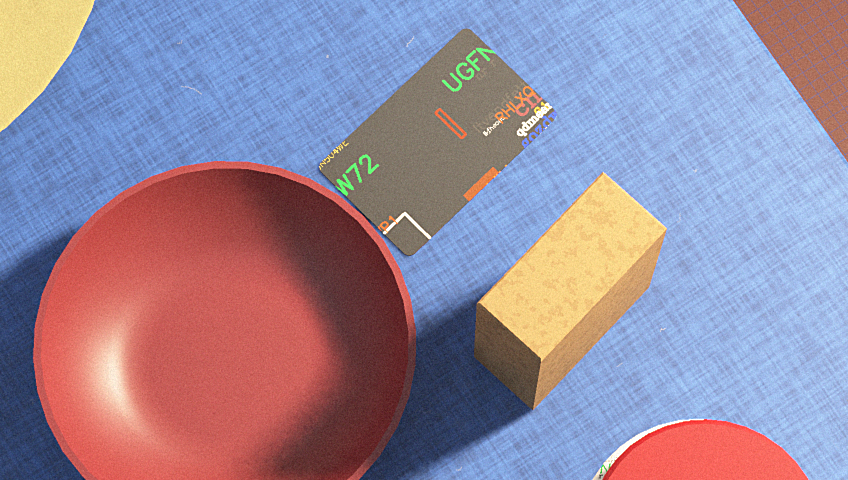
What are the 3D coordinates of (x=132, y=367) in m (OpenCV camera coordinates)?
(-0.116, 0.051, 1.137)

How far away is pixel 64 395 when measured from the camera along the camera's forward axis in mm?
1114

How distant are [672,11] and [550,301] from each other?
18.2 cm

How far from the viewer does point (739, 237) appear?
1153mm

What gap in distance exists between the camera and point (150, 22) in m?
1.18

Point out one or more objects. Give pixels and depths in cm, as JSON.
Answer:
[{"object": "bowl", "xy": [225, 332], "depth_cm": 114.0}]

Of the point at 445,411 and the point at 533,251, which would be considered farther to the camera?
the point at 445,411

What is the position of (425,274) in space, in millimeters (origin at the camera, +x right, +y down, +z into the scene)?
(1, 14, 1150)

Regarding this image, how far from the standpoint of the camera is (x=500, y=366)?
3.652 feet

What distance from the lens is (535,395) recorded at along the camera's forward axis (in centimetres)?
110.5

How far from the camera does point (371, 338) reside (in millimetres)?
1128

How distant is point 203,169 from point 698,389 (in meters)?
0.21

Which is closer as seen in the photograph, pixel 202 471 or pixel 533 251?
pixel 533 251

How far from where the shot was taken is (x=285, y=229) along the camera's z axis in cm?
114.0

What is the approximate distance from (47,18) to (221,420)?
0.589 feet

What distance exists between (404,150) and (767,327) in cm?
16.3

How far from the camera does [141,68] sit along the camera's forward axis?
1172 mm
